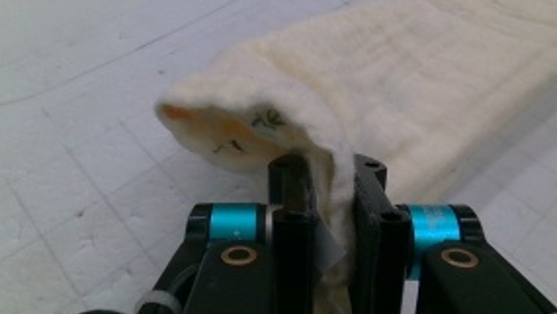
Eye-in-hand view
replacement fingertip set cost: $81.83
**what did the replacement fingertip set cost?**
The replacement fingertip set cost $81.83.

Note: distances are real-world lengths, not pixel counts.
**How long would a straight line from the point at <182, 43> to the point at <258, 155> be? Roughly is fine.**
9 cm

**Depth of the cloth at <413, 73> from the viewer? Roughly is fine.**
15 cm

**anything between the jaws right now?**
Yes, a fold of cream-coloured cloth is between the jaws.

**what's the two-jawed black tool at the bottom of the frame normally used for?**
It's used for gripping and picking things up.

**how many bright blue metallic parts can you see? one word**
Two

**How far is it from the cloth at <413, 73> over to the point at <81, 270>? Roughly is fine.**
12 cm

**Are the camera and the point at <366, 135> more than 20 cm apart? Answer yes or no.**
no

